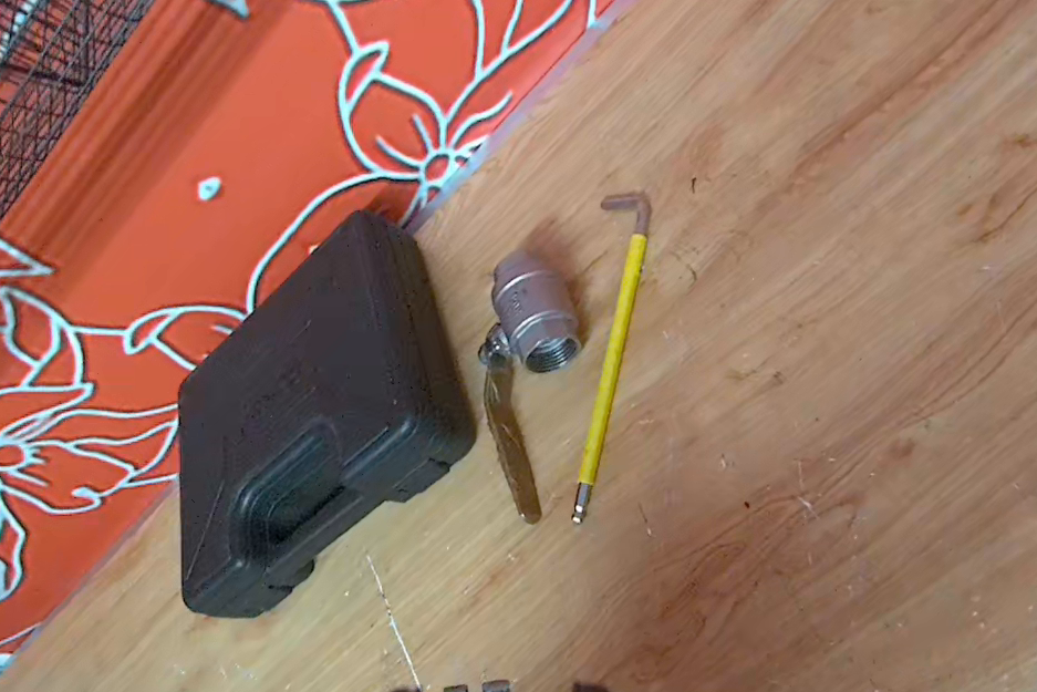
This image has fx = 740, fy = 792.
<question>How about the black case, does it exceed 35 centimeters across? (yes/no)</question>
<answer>No.</answer>
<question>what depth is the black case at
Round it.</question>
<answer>I'd estimate 49 centimeters.</answer>
